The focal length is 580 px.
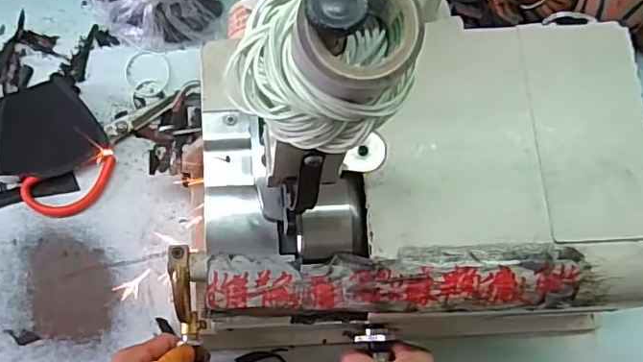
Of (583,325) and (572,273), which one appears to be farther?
(583,325)

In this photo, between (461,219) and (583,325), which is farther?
(583,325)

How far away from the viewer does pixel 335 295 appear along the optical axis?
414 millimetres

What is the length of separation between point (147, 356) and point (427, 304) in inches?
9.02

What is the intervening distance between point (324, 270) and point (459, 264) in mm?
96

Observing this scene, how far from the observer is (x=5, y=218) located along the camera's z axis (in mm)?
535

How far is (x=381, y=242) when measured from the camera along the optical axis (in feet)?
1.385

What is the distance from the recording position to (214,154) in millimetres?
430

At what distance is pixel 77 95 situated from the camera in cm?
57.0

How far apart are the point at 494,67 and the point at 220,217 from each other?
0.242m

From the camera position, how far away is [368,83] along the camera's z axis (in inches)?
8.64

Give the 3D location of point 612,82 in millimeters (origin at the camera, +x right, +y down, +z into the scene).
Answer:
(221, -74, 477)

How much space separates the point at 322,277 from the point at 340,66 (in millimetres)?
227

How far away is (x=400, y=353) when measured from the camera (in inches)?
19.09

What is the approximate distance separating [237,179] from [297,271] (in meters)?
0.082

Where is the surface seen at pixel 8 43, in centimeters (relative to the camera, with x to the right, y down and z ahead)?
(-32.9, -14.3, 58.2)

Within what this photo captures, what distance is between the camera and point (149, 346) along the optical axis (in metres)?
0.469

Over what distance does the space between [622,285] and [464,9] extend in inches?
12.83

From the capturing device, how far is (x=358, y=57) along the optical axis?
23.5 centimetres

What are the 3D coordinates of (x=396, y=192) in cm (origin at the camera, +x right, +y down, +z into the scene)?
(5.3, 1.0, 43.2)
